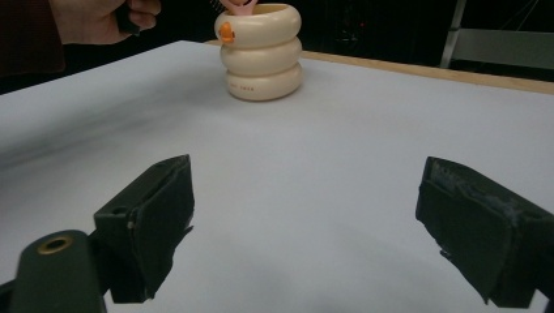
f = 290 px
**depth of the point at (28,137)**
about 33 cm

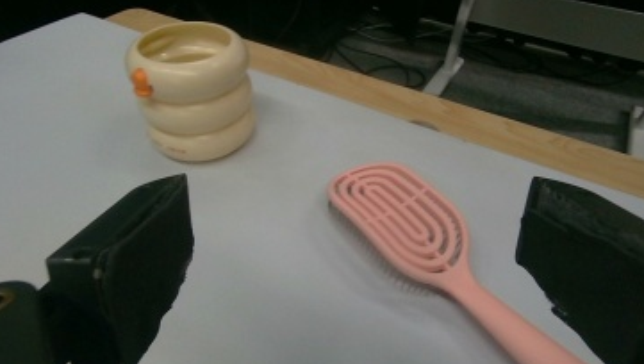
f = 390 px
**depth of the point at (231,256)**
about 29 cm

